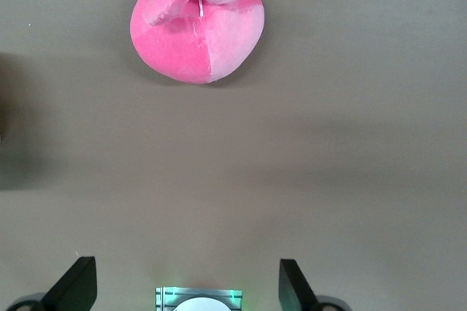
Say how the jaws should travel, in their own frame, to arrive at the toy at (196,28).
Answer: 5 millimetres to the left, 183 millimetres up, 232 millimetres forward
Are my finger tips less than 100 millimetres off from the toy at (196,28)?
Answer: no
